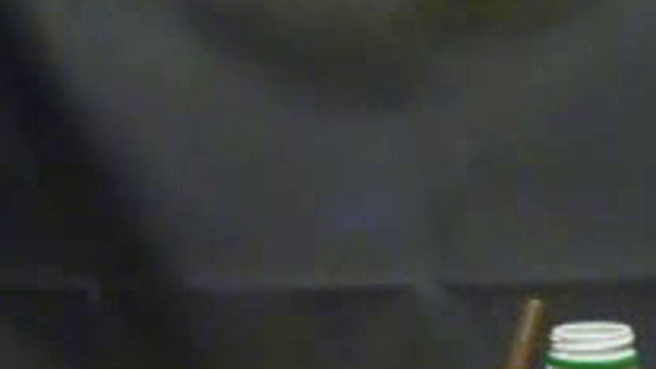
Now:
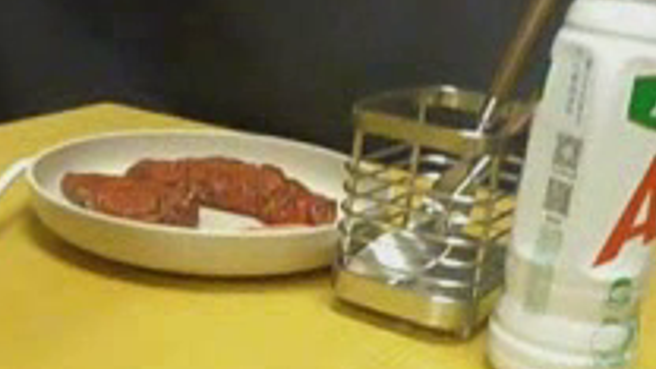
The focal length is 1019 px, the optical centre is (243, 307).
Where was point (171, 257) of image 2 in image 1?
out of view
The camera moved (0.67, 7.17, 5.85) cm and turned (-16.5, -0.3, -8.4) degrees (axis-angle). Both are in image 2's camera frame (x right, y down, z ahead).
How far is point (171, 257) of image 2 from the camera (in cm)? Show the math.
Same point in image 1: out of view, so can't triangulate
Depth ≈ 47.4 cm
